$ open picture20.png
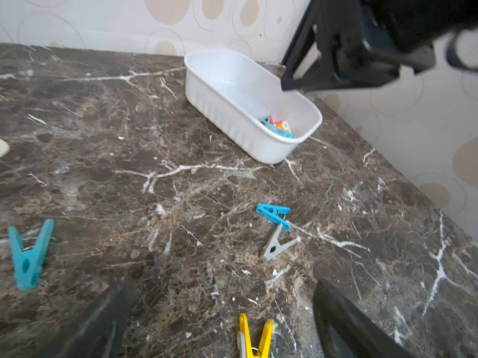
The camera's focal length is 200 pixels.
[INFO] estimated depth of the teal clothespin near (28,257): 150 millimeters.
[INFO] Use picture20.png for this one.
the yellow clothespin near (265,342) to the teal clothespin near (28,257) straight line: 215 millimeters.
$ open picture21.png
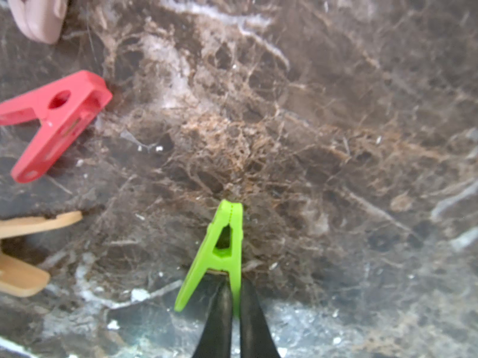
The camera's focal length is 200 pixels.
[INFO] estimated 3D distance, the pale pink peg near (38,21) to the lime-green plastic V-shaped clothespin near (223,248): 115 millimeters.
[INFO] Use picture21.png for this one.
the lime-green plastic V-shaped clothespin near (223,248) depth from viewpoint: 94 millimeters.
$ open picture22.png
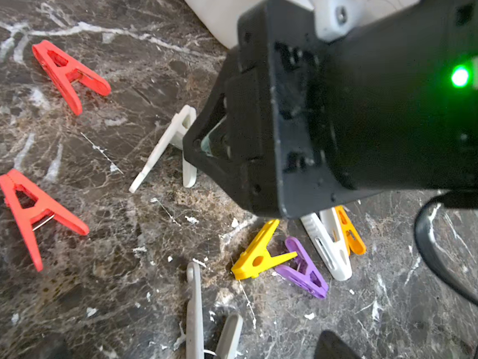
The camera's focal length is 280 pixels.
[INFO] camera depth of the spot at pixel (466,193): 92 millimeters.
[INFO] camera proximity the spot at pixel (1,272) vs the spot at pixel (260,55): The spot at pixel (260,55).
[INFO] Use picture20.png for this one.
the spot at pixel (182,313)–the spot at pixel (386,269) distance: 284 millimeters.
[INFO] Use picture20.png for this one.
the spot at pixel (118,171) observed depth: 238 millimeters.
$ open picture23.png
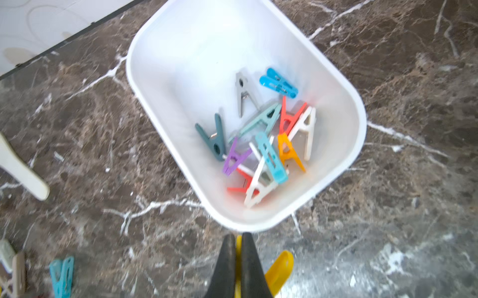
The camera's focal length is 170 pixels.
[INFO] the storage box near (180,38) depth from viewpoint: 223 millimeters.
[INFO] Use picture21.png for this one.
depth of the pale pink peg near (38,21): 77 millimeters.
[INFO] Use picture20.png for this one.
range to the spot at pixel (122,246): 193 millimeters.
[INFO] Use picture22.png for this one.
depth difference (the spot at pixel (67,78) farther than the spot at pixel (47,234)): 31 millimeters.
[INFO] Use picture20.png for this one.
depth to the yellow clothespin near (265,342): 184 millimeters.
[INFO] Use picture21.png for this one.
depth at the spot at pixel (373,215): 91 millimeters.
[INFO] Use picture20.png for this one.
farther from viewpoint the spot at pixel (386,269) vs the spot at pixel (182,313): The spot at pixel (386,269).
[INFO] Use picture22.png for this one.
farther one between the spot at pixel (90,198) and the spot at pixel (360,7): The spot at pixel (90,198).
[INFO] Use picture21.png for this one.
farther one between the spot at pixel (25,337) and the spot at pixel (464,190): The spot at pixel (25,337).
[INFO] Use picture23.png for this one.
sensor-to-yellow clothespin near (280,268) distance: 97 millimeters.
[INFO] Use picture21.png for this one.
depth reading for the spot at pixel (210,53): 86 millimeters.
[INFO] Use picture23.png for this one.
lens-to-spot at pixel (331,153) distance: 171 millimeters.
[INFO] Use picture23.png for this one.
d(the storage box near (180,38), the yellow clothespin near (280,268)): 258 millimeters.
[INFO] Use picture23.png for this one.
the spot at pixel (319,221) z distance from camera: 196 millimeters.
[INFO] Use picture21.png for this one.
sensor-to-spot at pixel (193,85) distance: 88 millimeters.
